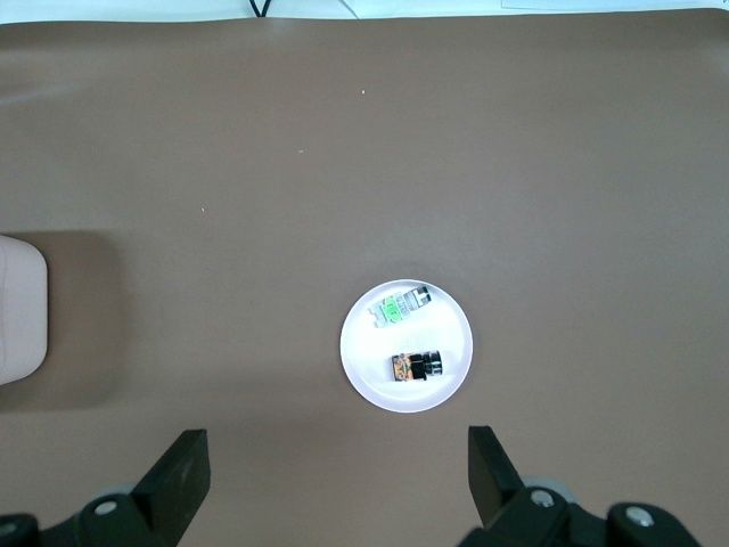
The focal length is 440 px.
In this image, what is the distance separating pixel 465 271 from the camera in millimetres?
638

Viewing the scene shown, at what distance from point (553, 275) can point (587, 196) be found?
5.03 inches

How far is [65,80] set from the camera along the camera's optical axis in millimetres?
657

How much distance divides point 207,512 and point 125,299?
32.6 cm

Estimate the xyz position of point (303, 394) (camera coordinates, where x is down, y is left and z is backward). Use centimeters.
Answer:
(17.0, 9.0, -62.8)

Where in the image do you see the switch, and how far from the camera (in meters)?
(416, 366), 0.601 meters

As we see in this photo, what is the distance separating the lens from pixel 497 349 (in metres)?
0.63

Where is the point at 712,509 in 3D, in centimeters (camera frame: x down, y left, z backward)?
(33.0, -48.5, -61.5)

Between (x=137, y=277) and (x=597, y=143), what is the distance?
0.70 metres

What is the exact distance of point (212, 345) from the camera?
0.63 metres

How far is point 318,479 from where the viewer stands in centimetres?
62.0

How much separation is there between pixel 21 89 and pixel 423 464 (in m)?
0.81

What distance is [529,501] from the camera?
103 mm

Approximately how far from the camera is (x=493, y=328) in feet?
2.08

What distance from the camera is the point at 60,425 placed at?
62.5 centimetres
